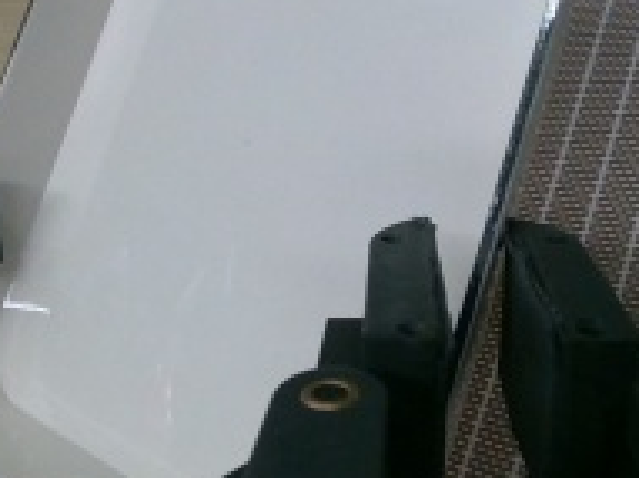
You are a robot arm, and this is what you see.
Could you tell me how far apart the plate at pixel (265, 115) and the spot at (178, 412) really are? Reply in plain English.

In the real scene, the plate at pixel (265, 115) and the spot at (178, 412) are separated by 68 millimeters, point to point.

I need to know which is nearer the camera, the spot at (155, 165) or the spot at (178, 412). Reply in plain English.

Of the spot at (178, 412) and the spot at (155, 165), the one nearer the lens is the spot at (178, 412).

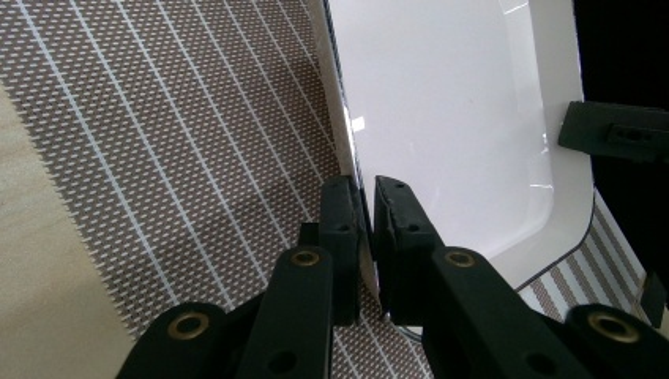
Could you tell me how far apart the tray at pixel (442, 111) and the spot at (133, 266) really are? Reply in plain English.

In the real scene, the tray at pixel (442, 111) and the spot at (133, 266) are separated by 132 millimeters, point to point.

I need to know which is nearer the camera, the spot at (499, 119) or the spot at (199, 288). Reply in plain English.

Of the spot at (199, 288) and the spot at (499, 119), the one nearer the lens is the spot at (199, 288).

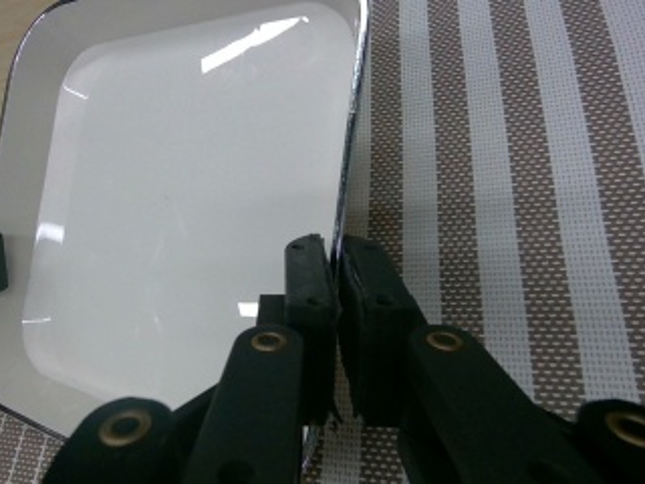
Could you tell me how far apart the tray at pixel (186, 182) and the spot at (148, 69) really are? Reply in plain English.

In the real scene, the tray at pixel (186, 182) and the spot at (148, 69) are separated by 55 millimeters, point to point.

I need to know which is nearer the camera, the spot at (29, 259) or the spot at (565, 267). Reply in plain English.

Of the spot at (565, 267) and the spot at (29, 259), the one nearer the lens is the spot at (565, 267).

